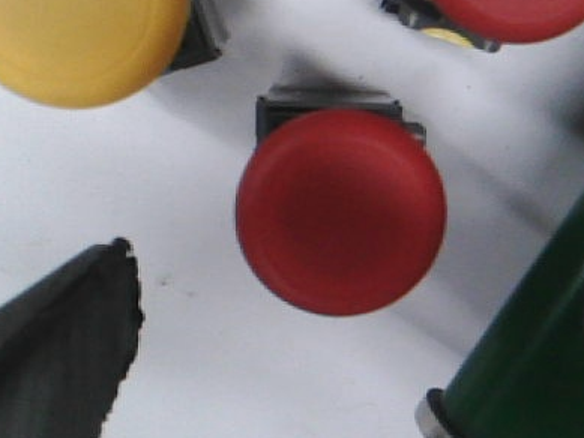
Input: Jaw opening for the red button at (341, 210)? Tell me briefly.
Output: Around 3.8 cm, I'd say.
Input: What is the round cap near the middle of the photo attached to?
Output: A small dark base
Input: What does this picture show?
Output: It is a close-up of red and yellow round-capped parts on a pale surface, with a dark object at the lower left and a green one at the right.
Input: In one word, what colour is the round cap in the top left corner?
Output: Yellow
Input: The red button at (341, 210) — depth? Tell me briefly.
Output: That's 13.0 cm.
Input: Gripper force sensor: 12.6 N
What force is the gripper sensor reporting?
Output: The gripper sensor reports 12.6 N.
